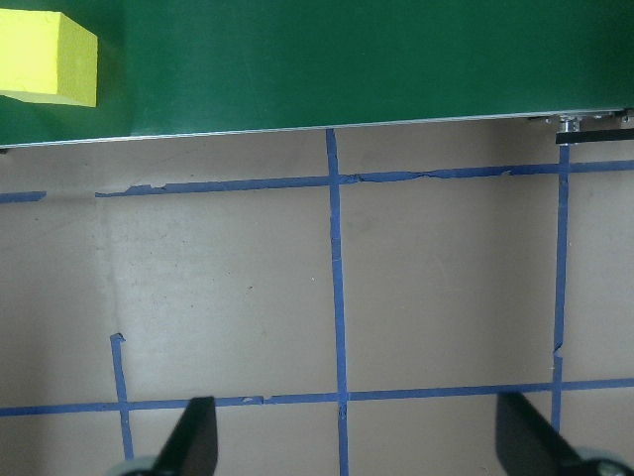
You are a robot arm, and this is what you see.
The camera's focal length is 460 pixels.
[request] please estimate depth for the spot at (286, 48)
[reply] 395 mm
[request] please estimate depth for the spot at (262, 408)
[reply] 533 mm
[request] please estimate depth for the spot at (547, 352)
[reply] 523 mm
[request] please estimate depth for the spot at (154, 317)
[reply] 518 mm
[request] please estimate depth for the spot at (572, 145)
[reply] 490 mm
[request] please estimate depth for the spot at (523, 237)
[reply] 504 mm
